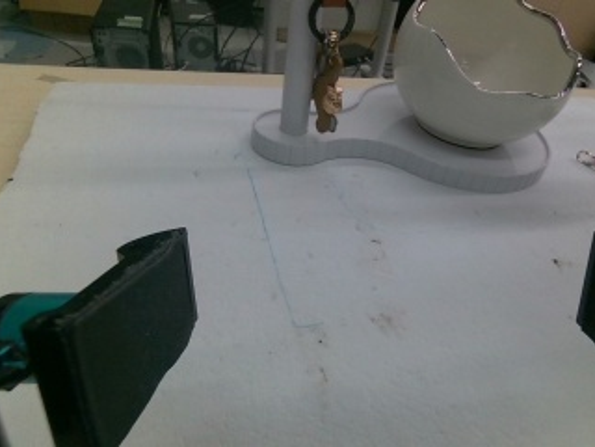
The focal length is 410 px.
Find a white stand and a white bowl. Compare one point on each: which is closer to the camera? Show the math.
White stand: pixel (380, 135), depth: about 30.6 cm
White bowl: pixel (486, 60), depth: about 34.9 cm
Depths: 30.6 < 34.9
Closer to the camera: white stand
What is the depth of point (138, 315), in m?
0.067
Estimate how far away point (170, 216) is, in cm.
22.3
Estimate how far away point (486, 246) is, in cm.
24.9
